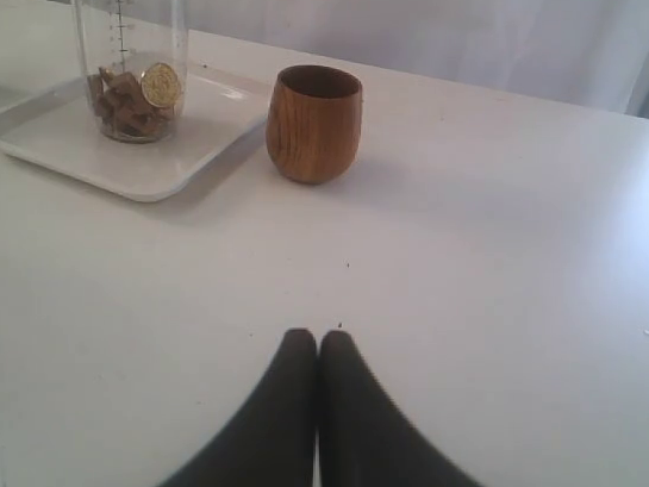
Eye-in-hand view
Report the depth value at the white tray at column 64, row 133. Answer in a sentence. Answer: The white tray at column 64, row 133 sits 48.8 cm from the camera.
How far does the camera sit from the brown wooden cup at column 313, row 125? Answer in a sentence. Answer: By my estimate, the brown wooden cup at column 313, row 125 is 42.2 cm from the camera.
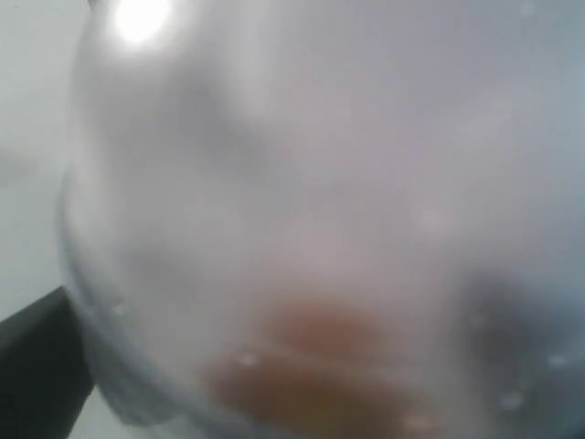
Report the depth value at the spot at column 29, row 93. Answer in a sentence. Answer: The spot at column 29, row 93 sits 43.4 cm from the camera.
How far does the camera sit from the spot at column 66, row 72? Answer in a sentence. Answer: By my estimate, the spot at column 66, row 72 is 47.4 cm from the camera.
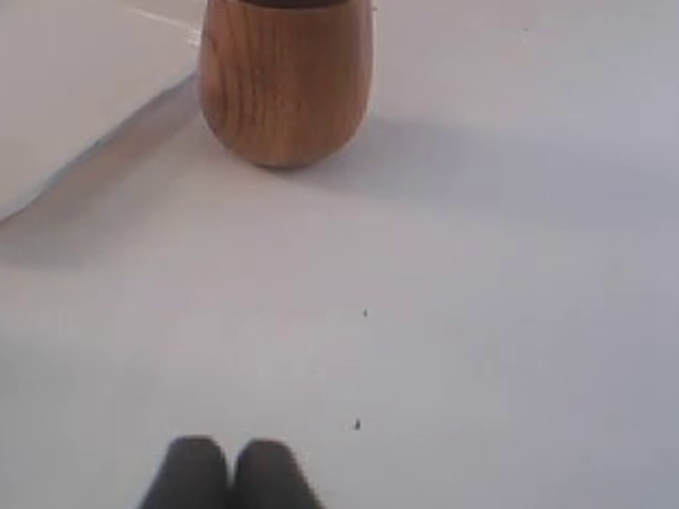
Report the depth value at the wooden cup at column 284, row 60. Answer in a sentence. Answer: The wooden cup at column 284, row 60 sits 43.5 cm from the camera.
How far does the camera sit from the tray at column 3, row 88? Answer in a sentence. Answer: By my estimate, the tray at column 3, row 88 is 51.1 cm from the camera.
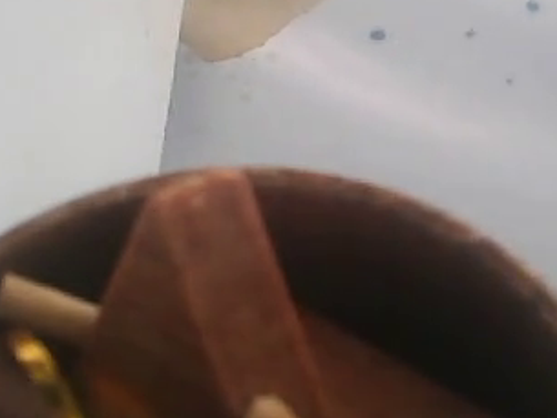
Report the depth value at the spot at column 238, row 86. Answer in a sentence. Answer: The spot at column 238, row 86 sits 67.4 cm from the camera.
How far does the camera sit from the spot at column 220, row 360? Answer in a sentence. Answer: By my estimate, the spot at column 220, row 360 is 7.5 cm from the camera.
